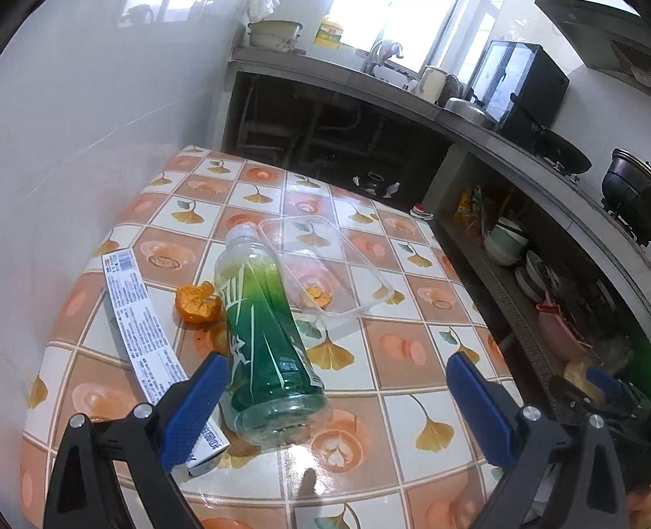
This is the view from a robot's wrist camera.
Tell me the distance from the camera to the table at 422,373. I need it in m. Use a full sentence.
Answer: Relative to the camera, the table at 422,373 sits at a depth of 0.275m.
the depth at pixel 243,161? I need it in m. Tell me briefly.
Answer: Measured from the camera, pixel 243,161 is 0.572m away.
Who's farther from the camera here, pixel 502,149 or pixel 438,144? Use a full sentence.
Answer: Comparing pixel 502,149 with pixel 438,144, the object at greater depth is pixel 438,144.
